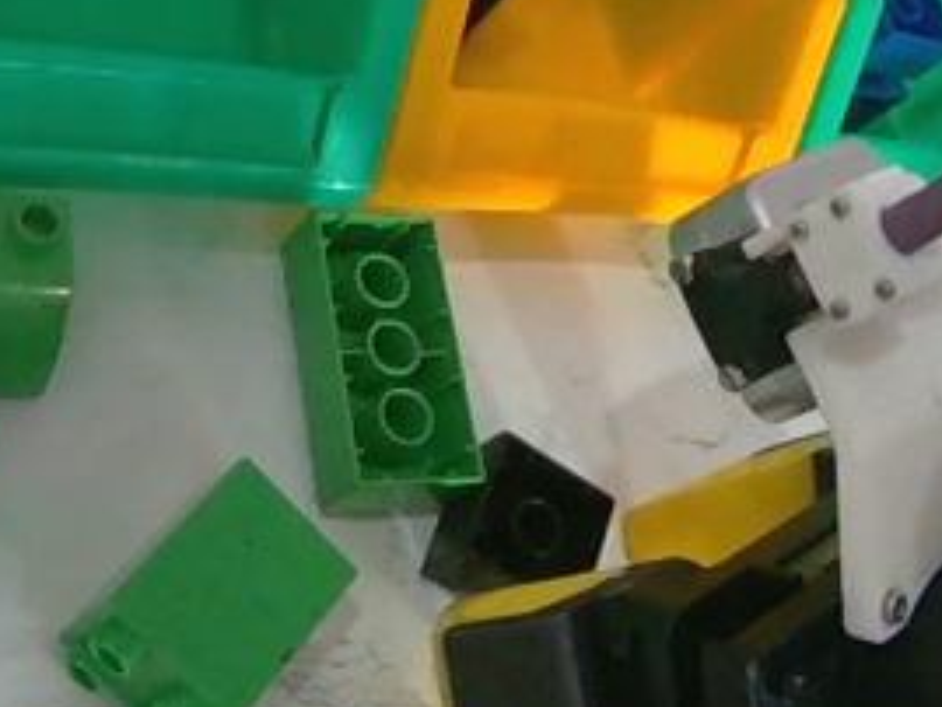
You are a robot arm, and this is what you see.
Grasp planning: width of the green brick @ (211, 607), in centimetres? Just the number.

3.2

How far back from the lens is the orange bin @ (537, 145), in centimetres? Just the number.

32.4

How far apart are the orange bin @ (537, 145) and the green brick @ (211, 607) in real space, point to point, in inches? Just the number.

5.2

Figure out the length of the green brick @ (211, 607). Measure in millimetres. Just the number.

48

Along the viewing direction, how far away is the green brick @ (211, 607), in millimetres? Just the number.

244

